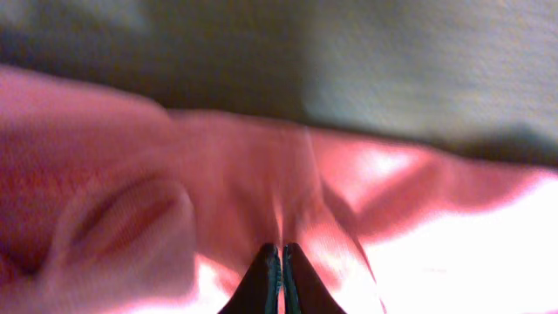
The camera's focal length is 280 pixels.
the fabric located at <150, 192> vertical displacement from fingertip boresight, wrist camera: up 23 mm
the fabric located at <150, 192> side-to-side offset from the gripper axis: left 41 mm
